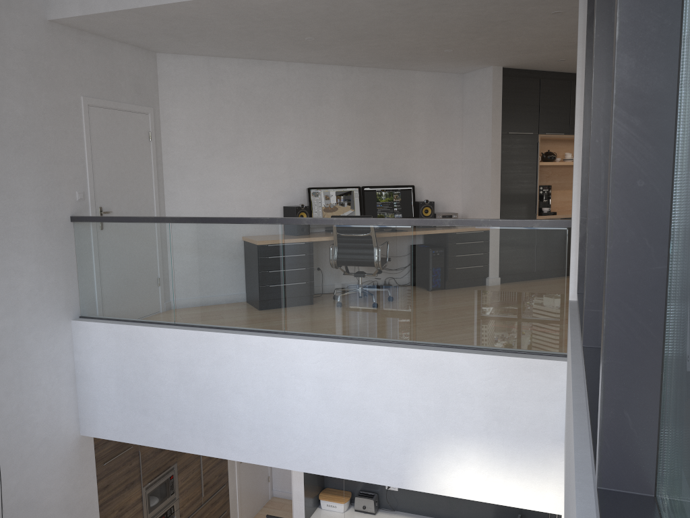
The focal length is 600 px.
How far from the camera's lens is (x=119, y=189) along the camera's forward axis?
18.8 feet

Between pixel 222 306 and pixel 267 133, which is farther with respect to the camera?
pixel 267 133

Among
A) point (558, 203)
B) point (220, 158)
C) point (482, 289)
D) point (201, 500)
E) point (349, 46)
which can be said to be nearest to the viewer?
point (482, 289)

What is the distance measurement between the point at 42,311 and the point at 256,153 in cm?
285

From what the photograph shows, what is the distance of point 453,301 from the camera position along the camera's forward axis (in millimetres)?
4125

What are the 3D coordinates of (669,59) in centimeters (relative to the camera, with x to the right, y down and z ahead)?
(67, -41, 123)

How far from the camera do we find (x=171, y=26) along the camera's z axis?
5.14 m

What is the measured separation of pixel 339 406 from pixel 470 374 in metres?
1.01

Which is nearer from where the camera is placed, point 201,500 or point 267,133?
point 267,133

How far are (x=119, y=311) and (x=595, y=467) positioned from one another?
4.46m

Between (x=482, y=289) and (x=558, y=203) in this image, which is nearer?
(x=482, y=289)

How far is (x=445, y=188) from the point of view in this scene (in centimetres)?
786

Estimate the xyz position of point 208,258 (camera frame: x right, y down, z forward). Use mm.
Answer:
(-1087, -3, 4760)

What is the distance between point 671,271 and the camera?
1.26 meters

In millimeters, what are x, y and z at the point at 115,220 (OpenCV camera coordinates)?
(-1919, -318, 4998)

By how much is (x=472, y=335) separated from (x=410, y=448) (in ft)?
3.07

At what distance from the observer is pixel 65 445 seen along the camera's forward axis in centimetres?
518

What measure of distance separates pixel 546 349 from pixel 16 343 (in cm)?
398

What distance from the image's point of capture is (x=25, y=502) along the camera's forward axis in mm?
4817

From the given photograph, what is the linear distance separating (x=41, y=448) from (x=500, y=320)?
12.7 feet

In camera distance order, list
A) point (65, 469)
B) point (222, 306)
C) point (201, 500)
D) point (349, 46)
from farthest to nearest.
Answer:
point (201, 500)
point (349, 46)
point (65, 469)
point (222, 306)

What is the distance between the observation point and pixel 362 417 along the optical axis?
172 inches

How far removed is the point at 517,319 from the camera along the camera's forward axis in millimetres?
3993
